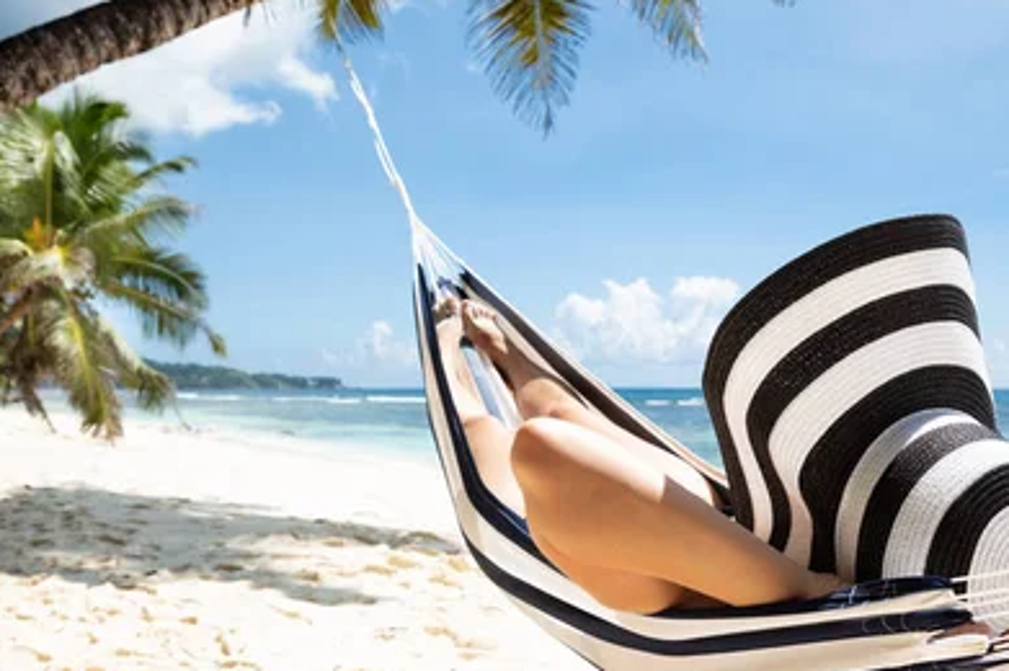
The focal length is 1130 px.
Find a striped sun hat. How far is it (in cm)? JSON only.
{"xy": [876, 419], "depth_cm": 135.7}
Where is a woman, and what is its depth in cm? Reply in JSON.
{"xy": [677, 509], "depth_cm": 133.2}
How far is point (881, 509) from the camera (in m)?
1.31
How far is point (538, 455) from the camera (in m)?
1.34
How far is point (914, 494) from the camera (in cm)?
129.1
